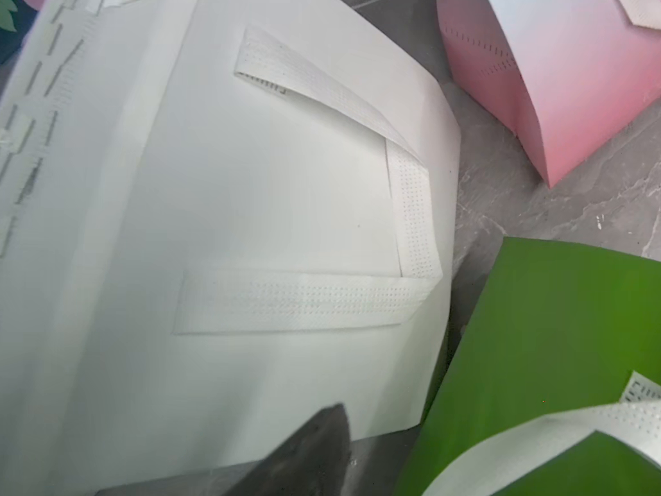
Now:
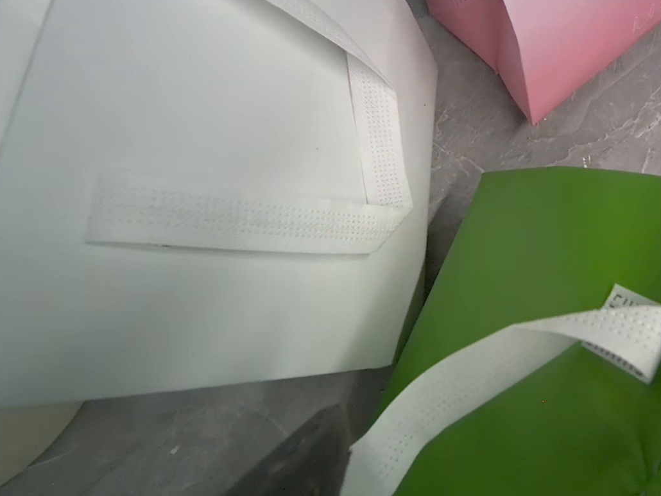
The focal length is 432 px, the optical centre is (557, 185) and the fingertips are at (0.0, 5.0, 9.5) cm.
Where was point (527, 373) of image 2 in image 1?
[556, 454]
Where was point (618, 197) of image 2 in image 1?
[630, 281]
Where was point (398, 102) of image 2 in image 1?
[429, 178]
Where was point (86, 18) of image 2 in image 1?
[177, 135]
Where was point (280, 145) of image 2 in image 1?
[329, 228]
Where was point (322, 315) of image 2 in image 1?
[360, 381]
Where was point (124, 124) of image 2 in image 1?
[206, 223]
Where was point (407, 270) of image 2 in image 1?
[434, 329]
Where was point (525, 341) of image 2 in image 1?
[554, 428]
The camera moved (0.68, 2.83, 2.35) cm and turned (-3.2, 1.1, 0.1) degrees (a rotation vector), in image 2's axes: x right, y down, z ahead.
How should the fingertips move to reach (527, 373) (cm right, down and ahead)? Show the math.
In image 1: (556, 454)
Lens distortion: small, but non-square pixels can throw off triangulation
Depth ≈ 15.2 cm
Right of the camera ≈ -1.0 cm
Down from the camera ≈ 6.2 cm
Offset = (right, down, depth) - fingertips = (-1.0, 6.2, 15.2) - (0.0, 5.0, 9.5) = (-1.0, 1.2, 5.7) cm
Between the fingers? no
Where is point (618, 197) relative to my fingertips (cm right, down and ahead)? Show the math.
In image 1: (630, 281)
Lens distortion: small, but non-square pixels can throw off triangulation
Depth ≈ 18.8 cm
Right of the camera = (x - centre x) * depth / focal length = (618 - 557) * 18.8 / 432 = 2.7 cm
Down from the camera = (y - centre y) * depth / focal length = (197 - 185) * 18.8 / 432 = 0.5 cm
Offset = (right, down, depth) - fingertips = (2.7, 0.5, 18.8) - (0.0, 5.0, 9.5) = (2.7, -4.5, 9.3) cm
Between the fingers? no
